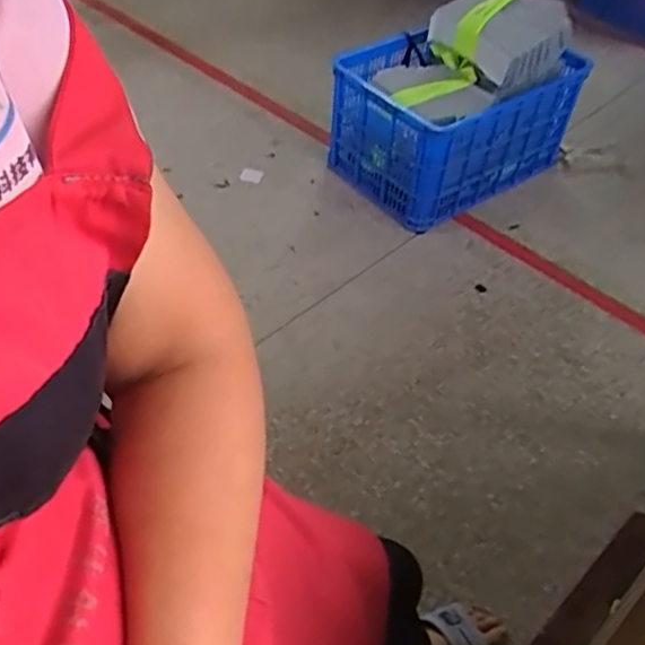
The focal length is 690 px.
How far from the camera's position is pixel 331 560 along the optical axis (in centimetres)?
56.1

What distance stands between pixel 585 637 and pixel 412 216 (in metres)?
0.964

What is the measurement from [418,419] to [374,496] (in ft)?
0.633

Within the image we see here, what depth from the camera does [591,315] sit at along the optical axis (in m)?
1.712

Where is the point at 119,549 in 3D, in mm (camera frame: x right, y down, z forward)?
(-91, 102, 310)

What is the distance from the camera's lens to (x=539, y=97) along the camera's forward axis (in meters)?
1.682

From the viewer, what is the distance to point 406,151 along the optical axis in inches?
63.58

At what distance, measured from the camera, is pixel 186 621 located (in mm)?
296

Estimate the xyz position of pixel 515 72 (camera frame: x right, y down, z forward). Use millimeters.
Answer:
(453, -586, 1642)

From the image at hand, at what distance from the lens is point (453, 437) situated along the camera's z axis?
1367mm

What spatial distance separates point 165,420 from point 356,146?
4.947 feet

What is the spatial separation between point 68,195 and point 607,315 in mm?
1601

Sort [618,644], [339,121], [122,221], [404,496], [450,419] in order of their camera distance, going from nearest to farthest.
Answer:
[122,221] → [618,644] → [404,496] → [450,419] → [339,121]

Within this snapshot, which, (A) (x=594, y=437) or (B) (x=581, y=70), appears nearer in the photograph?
(A) (x=594, y=437)

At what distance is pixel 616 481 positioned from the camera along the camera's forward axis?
4.442 feet

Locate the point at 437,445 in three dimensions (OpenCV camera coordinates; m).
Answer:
(0.222, 0.237, 1.344)

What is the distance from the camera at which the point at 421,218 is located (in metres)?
1.664

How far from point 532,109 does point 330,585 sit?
1445 mm

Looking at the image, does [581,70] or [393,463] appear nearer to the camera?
[393,463]

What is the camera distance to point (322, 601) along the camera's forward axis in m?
0.540

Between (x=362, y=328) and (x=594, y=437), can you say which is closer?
(x=594, y=437)

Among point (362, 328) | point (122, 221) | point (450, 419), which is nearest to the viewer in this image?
point (122, 221)

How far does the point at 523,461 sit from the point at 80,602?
1.214 metres
